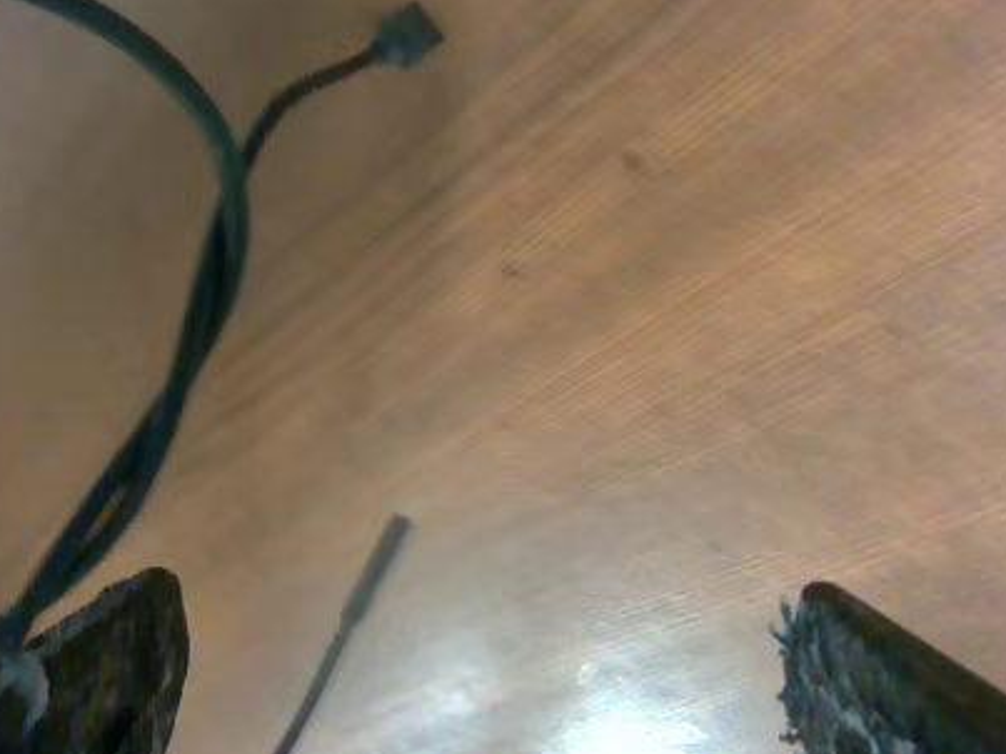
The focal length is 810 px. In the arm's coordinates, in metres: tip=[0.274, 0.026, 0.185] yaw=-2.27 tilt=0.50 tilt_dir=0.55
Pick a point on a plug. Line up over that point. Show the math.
Plug: at (410, 36)
Spot straight below the gripper: (777, 285)
Gap right in the image ~ -0.136 m
Gap up in the image ~ 0.079 m
Image right, in the arm's axes = (cos(yaw), sin(yaw)) = (cos(-2.27), sin(-2.27)) = (-0.644, -0.765)
Image up, in the arm's axes = (-sin(yaw), cos(yaw)) = (0.765, -0.644)
Move = gap right * image right + gap up * image up = -0.136 * (-0.644, -0.765) + 0.079 * (0.765, -0.644) = (0.148, 0.053) m
Goal = tip + move = (0.274, 0.026) + (0.148, 0.053) = (0.422, 0.079) m
Distance to move = sqrt(0.148**2 + 0.053**2) = 0.157 m
Already lined up (within 0.02 m)? 0.157 >= 0.02, so no
